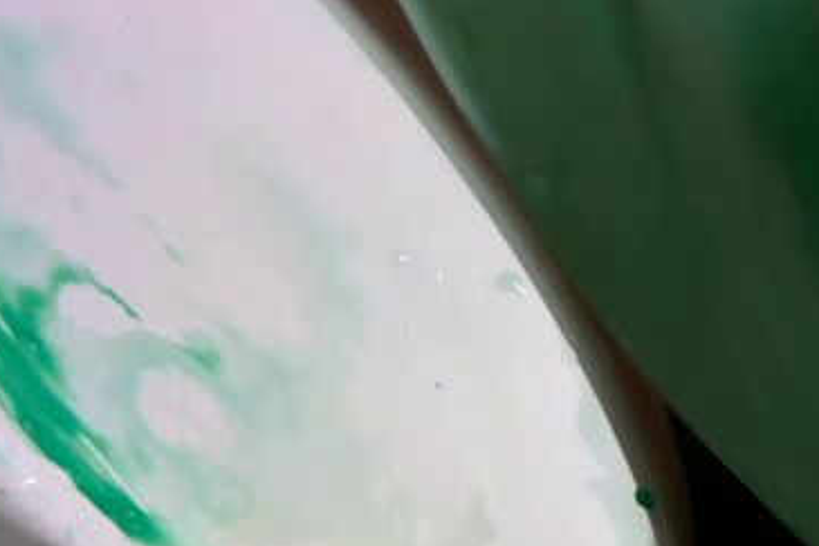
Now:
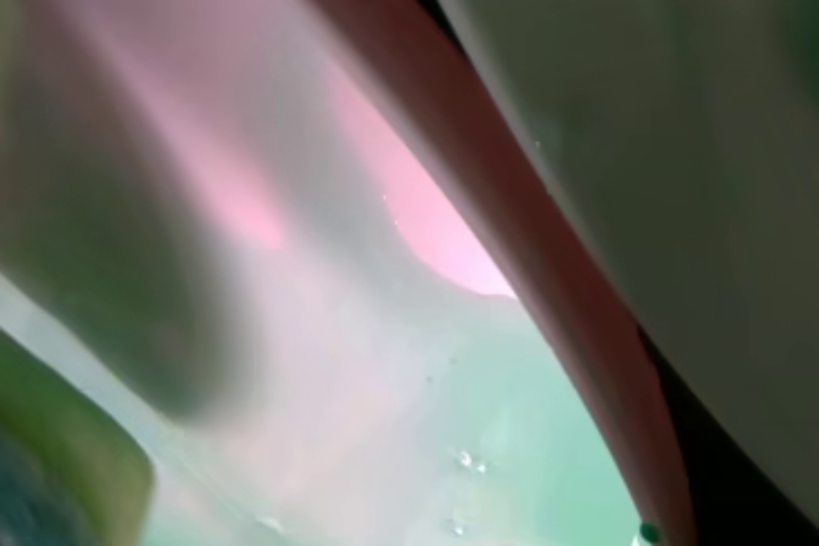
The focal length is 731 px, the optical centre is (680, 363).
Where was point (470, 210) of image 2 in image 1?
[605, 400]
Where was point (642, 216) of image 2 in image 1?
[765, 418]
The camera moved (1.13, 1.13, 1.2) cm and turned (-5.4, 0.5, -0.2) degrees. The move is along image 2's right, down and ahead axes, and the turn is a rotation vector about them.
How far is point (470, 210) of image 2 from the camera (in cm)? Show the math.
Match in image 1: (605, 400)
Lens distortion: small
Without the rotation = (605, 400) rotated by (5.4, -0.5, 0.2) degrees = (599, 331)
Shift in x = 599 - 470 = 129 px
Pixels from centre = 599 - 680 = -81 px
Depth = (focal length · move right - pixels from centre · move ahead) / shift = (731 · 1.13 - (-81) · 1.2) / 129 = (826.03 - (-97.2)) / 129 = 923.23 / 129 = 7.2 cm
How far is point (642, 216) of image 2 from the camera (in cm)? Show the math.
Match in image 1: (765, 418)
Lens distortion: small
Without the rotation = (765, 418) rotated by (5.4, -0.5, 0.2) degrees = (758, 349)
Shift in y = 349 - 216 = 133 px
Pixels from centre = 349 - 363 = -14 px
Depth = (focal length · move down - pixels from centre · move ahead) / shift = (731 · 1.13 - (-14) · 1.2) / 133 = (826.03 - (-16.8)) / 133 = 842.83 / 133 = 6.3 cm
